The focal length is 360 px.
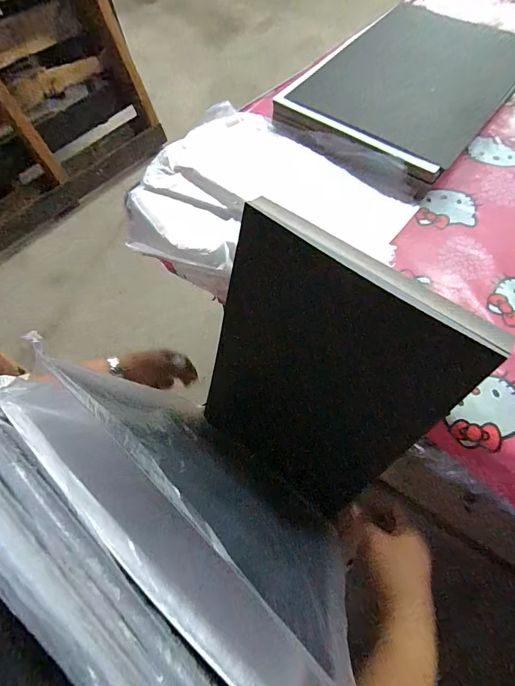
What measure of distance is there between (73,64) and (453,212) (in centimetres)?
159.2

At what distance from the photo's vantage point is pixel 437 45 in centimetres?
57.4

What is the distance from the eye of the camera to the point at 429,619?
33.7cm

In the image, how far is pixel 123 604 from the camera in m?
0.186

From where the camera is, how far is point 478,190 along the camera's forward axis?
19.11 inches

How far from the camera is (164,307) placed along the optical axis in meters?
1.299

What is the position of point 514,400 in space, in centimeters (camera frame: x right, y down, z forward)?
(24.9, 5.6, 34.0)

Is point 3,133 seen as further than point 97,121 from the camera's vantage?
No

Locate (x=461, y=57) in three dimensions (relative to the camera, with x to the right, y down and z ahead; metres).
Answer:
(0.319, -0.445, 0.572)

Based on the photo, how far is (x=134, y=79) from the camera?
4.979 ft

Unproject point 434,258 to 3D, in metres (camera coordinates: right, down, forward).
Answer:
(0.210, -0.100, 0.426)

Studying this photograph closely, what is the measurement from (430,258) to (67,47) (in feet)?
5.358

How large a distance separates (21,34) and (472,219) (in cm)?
161.6

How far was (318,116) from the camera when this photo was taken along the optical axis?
502 mm

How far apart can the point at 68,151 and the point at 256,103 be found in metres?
1.203

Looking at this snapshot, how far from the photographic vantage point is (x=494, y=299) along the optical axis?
40.2 cm

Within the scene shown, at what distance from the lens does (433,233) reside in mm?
447

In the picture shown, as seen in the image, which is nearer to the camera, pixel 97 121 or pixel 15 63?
pixel 15 63

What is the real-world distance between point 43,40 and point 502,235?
5.433 ft

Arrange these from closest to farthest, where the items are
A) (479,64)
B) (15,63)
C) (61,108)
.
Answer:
(479,64), (15,63), (61,108)

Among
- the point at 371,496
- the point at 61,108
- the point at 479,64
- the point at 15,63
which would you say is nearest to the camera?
the point at 371,496

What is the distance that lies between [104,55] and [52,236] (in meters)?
0.720
